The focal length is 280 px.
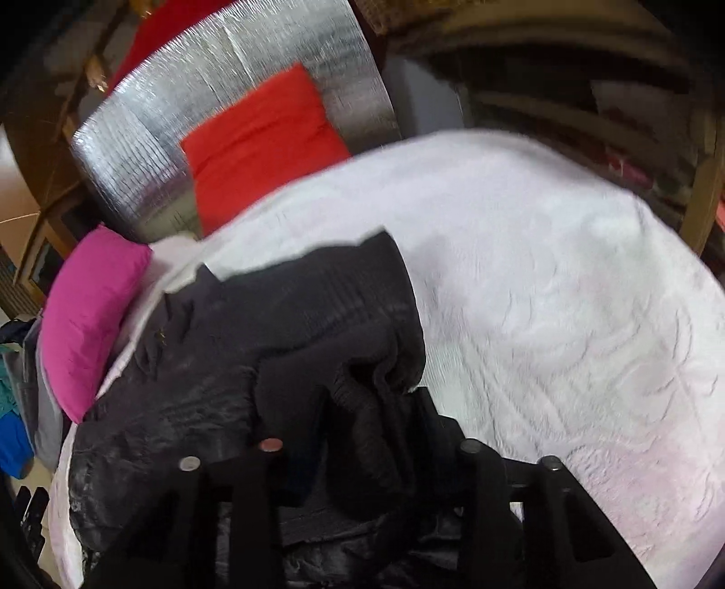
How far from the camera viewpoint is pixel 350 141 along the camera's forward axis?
664 mm

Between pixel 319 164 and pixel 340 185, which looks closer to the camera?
pixel 340 185

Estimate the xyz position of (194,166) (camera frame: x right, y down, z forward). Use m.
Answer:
(-0.460, -0.403, 0.557)

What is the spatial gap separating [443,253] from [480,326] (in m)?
0.08

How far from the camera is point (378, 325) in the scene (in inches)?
5.47

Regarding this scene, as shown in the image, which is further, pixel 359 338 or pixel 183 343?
pixel 183 343

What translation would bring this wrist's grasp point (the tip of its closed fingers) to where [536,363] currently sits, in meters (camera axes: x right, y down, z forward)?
(0.093, -0.011, 0.005)

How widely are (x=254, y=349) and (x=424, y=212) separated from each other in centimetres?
19.9

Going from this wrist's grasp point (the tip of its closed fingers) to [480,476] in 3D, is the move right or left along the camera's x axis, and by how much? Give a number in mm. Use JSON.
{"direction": "right", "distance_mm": 29}

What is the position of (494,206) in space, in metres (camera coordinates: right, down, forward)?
(0.120, -0.106, 0.230)

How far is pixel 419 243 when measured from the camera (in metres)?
0.23

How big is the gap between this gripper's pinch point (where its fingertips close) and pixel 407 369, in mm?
22

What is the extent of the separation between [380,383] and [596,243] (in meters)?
0.20

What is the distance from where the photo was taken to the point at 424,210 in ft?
0.85

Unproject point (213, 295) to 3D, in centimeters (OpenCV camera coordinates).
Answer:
(-16.6, -2.5, 26.9)

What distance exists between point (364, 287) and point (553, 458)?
0.13 meters

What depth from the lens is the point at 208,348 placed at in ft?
0.68

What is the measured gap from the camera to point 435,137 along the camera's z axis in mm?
421

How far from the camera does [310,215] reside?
0.34 meters

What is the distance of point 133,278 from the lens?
1.049 feet

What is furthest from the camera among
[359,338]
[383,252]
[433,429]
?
[383,252]

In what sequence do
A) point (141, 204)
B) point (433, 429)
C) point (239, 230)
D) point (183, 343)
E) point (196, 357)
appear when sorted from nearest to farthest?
point (433, 429) → point (196, 357) → point (183, 343) → point (239, 230) → point (141, 204)

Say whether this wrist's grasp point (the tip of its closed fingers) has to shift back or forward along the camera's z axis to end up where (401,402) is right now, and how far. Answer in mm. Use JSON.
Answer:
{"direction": "back", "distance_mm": 20}

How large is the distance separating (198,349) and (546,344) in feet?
0.88

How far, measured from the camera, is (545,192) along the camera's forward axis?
22.0cm

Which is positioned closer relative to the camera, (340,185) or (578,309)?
(578,309)

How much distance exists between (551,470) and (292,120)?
701mm
